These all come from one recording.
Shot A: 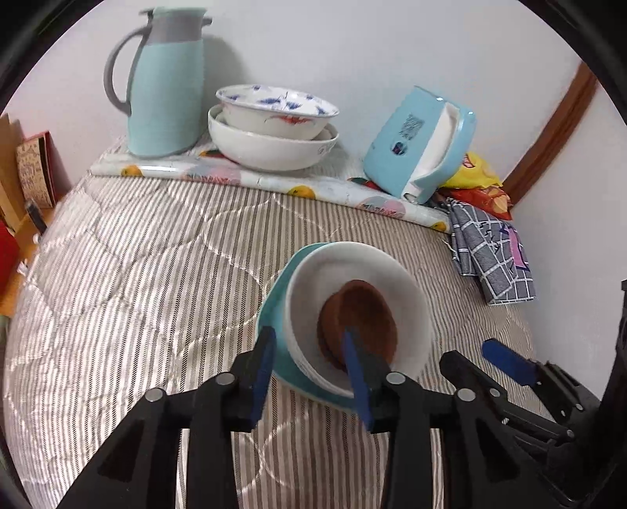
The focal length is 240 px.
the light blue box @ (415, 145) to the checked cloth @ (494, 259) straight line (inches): 9
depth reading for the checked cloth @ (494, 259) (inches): 12
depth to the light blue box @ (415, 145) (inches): 12
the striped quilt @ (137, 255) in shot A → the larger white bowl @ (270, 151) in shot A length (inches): 8
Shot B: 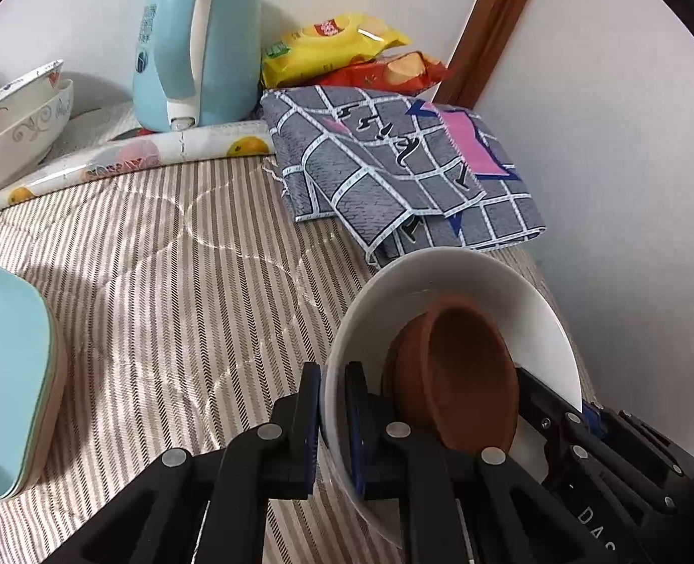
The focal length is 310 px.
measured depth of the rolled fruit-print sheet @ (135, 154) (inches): 8
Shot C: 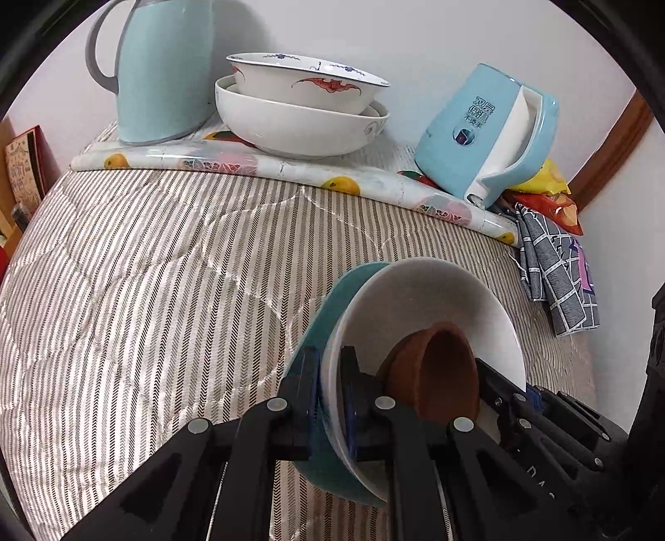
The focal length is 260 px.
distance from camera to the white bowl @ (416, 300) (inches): 5
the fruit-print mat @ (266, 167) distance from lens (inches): 8
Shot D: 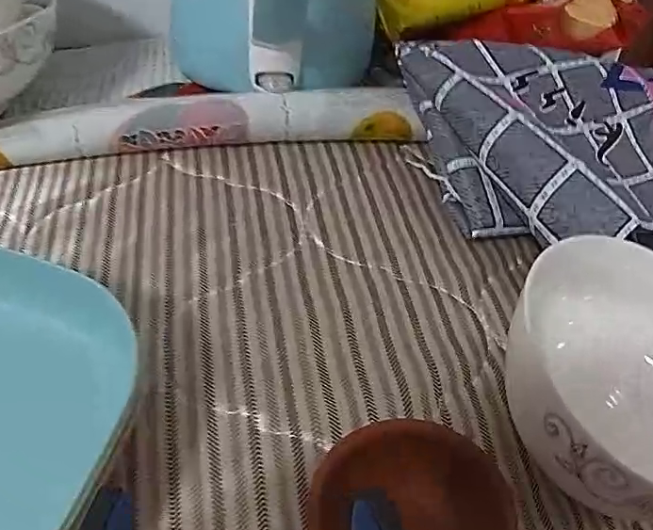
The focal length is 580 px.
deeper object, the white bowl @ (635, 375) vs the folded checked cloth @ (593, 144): folded checked cloth
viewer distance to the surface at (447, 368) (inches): 10
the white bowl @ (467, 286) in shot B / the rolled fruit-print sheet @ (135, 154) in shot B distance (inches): 11
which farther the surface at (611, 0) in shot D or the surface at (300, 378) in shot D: surface at (611, 0) in shot D
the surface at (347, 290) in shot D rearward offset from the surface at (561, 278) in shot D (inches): 2
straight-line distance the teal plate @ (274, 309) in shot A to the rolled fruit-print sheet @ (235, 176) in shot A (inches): 8
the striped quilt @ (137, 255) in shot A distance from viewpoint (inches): 8
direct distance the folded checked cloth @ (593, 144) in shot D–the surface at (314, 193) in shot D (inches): 7
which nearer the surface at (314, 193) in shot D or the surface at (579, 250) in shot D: surface at (579, 250) in shot D
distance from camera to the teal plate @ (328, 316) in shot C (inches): 5
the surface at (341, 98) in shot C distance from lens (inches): 7
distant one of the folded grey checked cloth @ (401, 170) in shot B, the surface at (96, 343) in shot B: folded grey checked cloth @ (401, 170) in shot B
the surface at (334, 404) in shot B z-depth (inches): 3
